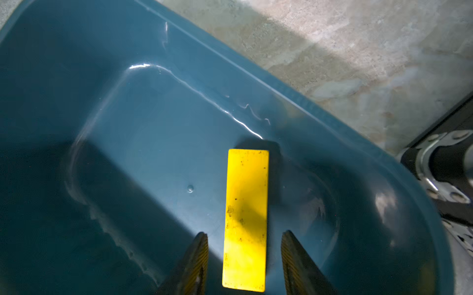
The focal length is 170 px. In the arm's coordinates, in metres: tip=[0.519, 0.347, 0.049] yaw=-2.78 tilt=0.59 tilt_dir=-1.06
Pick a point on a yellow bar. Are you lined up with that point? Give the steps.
Yellow bar: pixel (244, 274)
Spot straight below the gripper: (241, 233)
Offset right in the image ≈ 0.002 m
Offset up in the image ≈ -0.023 m
Image right, in the arm's axes = (cos(yaw), sin(yaw)) = (cos(-2.78), sin(-2.78)) = (-0.935, -0.354)
Image up, in the arm's axes = (-sin(yaw), cos(yaw)) = (0.354, -0.935)
Move = offset right × image right + offset up × image up = 0.002 × (-0.935, -0.354) + (-0.023) × (0.354, -0.935) = (-0.010, 0.021) m
New position = tip + move = (0.519, 0.347) + (-0.010, 0.021) = (0.509, 0.368) m
Length of the move = √((-0.010)² + 0.021²) = 0.023 m
Lined up (within 0.02 m)? 0.023 ≥ 0.02, so no
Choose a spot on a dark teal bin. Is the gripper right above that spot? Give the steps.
Dark teal bin: pixel (130, 100)
Spot straight below the gripper: (241, 233)
Offset right in the image ≈ -0.096 m
Offset up in the image ≈ 0.091 m
Image right, in the arm's axes = (cos(yaw), sin(yaw)) = (cos(-2.78), sin(-2.78)) = (-0.935, -0.354)
Image up, in the arm's axes = (-sin(yaw), cos(yaw)) = (0.354, -0.935)
Move = offset right × image right + offset up × image up = -0.096 × (-0.935, -0.354) + 0.091 × (0.354, -0.935) = (0.122, -0.051) m
New position = tip + move = (0.519, 0.347) + (0.122, -0.051) = (0.641, 0.296) m
Length of the move = √(0.122² + (-0.051)²) = 0.132 m
Lined up (within 0.02 m)? 0.132 ≥ 0.02, so no
